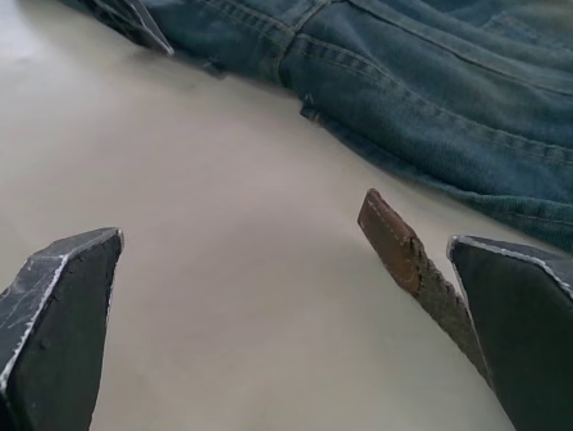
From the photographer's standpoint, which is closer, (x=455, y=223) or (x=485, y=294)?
(x=485, y=294)

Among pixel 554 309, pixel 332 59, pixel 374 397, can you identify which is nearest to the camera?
pixel 554 309

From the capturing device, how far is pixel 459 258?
0.104m

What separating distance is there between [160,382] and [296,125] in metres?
0.150

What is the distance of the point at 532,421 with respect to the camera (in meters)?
0.081

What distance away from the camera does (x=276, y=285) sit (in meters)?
0.211

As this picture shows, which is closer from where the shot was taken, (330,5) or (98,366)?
(98,366)

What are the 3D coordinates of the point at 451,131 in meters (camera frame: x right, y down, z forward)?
(0.082, -0.042, 0.252)

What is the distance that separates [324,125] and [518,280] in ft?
0.632

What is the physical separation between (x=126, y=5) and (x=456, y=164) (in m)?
0.205

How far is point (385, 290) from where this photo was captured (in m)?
0.212

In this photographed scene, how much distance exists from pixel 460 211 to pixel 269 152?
0.319 feet

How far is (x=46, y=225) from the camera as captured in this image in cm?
22.7

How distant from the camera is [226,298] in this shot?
20.7 cm

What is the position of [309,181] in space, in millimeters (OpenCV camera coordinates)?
(11, -17, 248)

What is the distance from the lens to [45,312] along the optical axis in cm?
6.5

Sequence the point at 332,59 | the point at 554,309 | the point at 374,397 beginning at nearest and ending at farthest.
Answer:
the point at 554,309, the point at 374,397, the point at 332,59

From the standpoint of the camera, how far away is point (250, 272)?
21.5cm

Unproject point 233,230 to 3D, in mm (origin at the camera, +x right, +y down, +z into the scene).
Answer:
(-24, 7, 228)

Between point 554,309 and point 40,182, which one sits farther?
point 40,182

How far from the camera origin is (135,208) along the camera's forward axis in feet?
0.767

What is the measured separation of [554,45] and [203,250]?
0.251m

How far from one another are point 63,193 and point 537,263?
0.218 metres
